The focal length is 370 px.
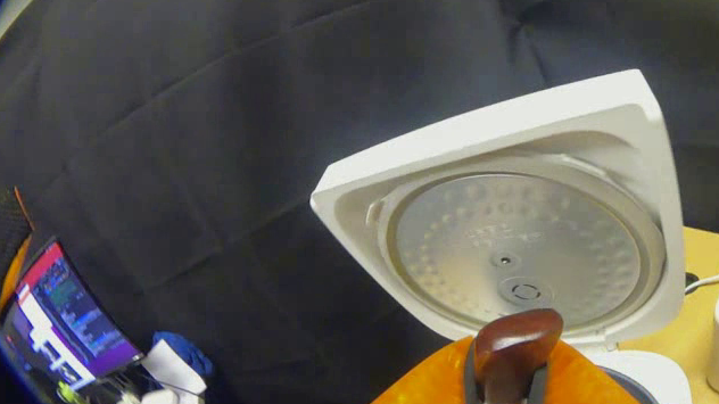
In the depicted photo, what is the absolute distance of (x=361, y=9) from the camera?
859mm

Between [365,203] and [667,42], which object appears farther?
[667,42]

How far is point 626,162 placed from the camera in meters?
0.134

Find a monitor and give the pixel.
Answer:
[71,311]

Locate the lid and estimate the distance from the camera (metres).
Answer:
(515, 222), 0.196 metres

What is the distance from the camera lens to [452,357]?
0.118 meters

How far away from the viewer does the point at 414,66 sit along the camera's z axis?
86.4cm

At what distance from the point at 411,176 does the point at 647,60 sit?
494mm

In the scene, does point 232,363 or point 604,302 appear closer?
point 604,302

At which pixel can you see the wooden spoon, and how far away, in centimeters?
(515, 345), 9.4 centimeters

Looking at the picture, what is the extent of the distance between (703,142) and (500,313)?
1.506ft

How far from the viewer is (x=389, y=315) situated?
1.120 meters

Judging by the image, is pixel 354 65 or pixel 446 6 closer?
pixel 446 6

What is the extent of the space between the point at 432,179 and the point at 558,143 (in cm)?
7.5

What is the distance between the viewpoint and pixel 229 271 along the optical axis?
3.184 ft

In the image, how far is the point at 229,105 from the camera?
87.9 centimetres

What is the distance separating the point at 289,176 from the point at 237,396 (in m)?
0.833

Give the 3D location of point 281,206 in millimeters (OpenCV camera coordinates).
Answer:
(-213, 15, 970)

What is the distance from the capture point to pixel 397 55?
87.0cm

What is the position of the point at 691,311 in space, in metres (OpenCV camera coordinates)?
(0.439, 0.193, 0.330)
